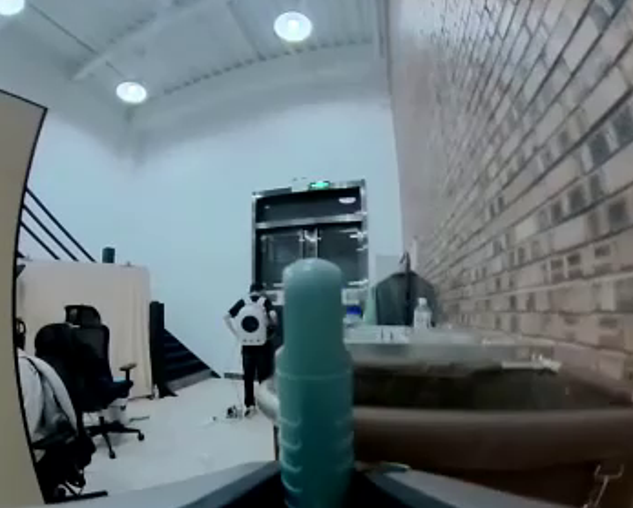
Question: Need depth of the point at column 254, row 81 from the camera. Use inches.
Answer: 211.6 in

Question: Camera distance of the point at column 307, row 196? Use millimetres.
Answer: 4852 mm

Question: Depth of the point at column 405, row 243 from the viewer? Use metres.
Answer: 3.739 m

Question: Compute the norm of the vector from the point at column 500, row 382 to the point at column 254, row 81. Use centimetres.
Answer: 642.6 cm

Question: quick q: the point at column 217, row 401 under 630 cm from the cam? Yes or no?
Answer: yes

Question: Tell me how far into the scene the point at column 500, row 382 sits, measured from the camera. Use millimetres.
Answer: 384 mm

